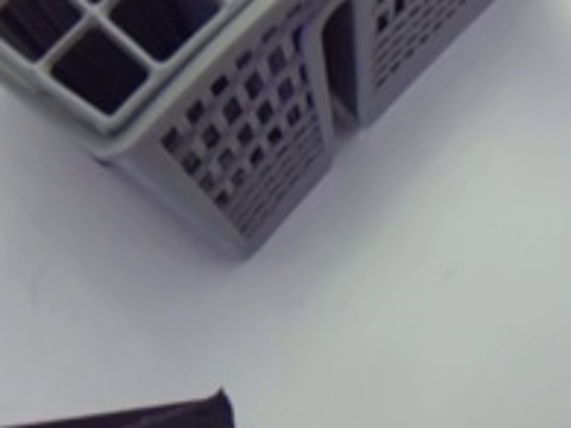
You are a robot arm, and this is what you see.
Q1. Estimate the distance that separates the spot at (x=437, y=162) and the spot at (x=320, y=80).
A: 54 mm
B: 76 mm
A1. B

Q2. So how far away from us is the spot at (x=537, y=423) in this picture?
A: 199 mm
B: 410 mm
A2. A

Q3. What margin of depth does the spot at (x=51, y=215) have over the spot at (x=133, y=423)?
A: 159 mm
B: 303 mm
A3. A

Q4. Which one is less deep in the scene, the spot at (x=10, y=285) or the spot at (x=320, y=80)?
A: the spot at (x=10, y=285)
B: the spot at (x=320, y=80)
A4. B

